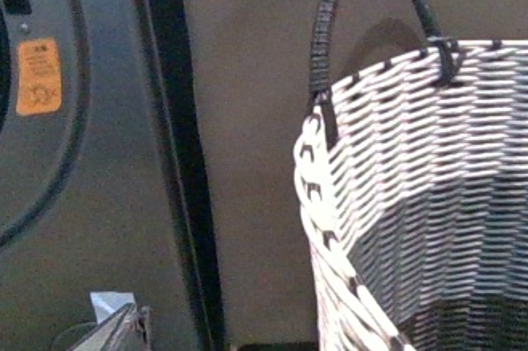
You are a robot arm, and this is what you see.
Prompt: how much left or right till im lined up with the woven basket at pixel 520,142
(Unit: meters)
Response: 0.108 meters to the right.

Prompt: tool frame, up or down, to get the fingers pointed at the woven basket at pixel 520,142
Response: Down.

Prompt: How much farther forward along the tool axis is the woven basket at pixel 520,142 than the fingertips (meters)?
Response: About 0.301 meters.

